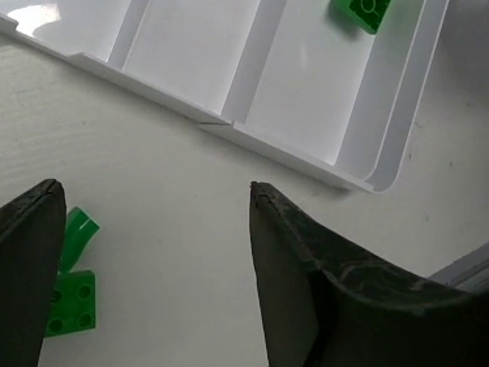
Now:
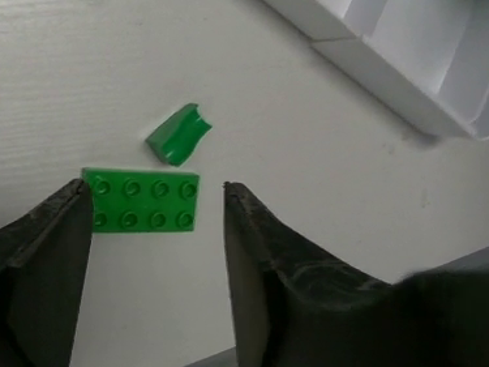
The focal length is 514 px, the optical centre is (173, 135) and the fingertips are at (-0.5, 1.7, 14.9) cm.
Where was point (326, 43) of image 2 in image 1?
[211, 126]
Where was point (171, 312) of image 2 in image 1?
out of view
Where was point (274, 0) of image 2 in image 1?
[148, 96]
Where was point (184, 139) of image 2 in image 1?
[72, 244]
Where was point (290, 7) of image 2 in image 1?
[164, 102]
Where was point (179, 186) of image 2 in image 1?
[73, 289]
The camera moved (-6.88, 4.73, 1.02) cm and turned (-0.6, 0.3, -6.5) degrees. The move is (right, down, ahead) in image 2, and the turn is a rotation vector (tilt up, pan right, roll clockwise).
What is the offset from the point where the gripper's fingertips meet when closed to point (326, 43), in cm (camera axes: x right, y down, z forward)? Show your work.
Same point in image 1: (211, 126)
Lens distortion: small
Without the rotation = (211, 126) rotated by (0.6, -0.3, 6.5) degrees = (209, 125)
Shift in x = 209 - 326 = -117 px
Pixels from centre = 209 - 173 = 36 px
Depth = (focal length · move right - pixels from centre · move ahead) / shift = (514 · (-6.88) - 36 · 1.02) / (-117) = (-3536.32 - 36.72) / (-117) = -3573.04 / (-117) = 30.5 cm
Right of the camera = (x - centre x) · depth / focal length = (326 - 173) · 30.5 / 514 = 9.1 cm
Down from the camera = (y - centre y) · depth / focal length = (43 - 135) · 30.5 / 514 = -5.5 cm
From the fingertips = (right, down, depth) - fingertips = (9.1, -5.5, 30.5) - (-0.5, 1.7, 14.9) = (9.6, -7.2, 15.6) cm
Between the fingers? no
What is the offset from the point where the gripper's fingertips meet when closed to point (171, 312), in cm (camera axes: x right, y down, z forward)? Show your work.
Same point in image 1: out of view, so can't triangulate
Depth ≈ 29.0 cm
Right of the camera = (x - centre x) · depth / focal length = (171 - 173) · 29.0 / 514 = -0.1 cm
Down from the camera = (y - centre y) · depth / focal length = (312 - 135) · 29.0 / 514 = 10.0 cm
From the fingertips = (right, down, depth) - fingertips = (-0.1, 10.0, 29.0) - (-0.5, 1.7, 14.9) = (0.4, 8.3, 14.1) cm
Between the fingers? no
